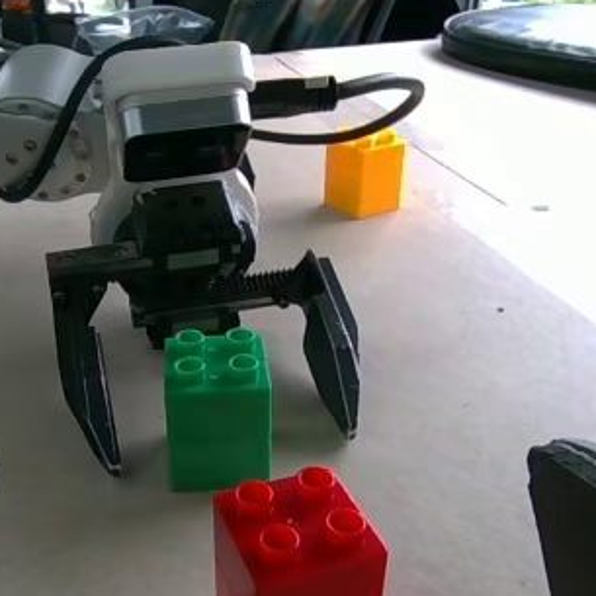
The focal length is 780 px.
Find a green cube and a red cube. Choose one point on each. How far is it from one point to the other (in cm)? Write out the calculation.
Green cube: at (219, 413), depth ≈ 22.6 cm
Red cube: at (298, 552), depth ≈ 16.4 cm
Offset in the image plane ≈ 3.1 cm
Depth offset = 22.6 - 16.4 = 6.2 cm
Distance = sqrt(offset in the image plane^2 + depth offset^2) = sqrt(3.1^2 + 6.2^2) = 6.9 cm
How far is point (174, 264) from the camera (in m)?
0.273
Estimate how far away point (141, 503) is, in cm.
23.6
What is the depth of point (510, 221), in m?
0.396
